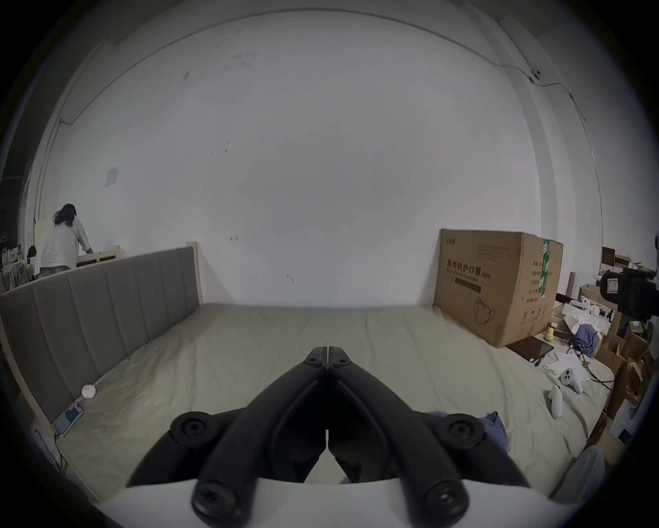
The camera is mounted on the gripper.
Measured from the camera, the farther of the point at [393, 201] and the point at [267, 328] is the point at [393, 201].
The estimated depth of the point at [411, 392] from the camera is 443mm.
The distance from the camera to the point at [313, 167] is 1008mm.
From where the picture was taken, the point at [261, 309] is about 1034mm away.
In this image, the depth of the point at [418, 381] is roughly 487mm.
Measured in 3D, the distance from the point at [267, 328] to the point at [313, 167] is 871mm.
The straight-line distance between the point at [393, 201] and the point at [258, 303] is 1002mm.
In camera coordinates, the point at [258, 303] has a depth of 1115mm.
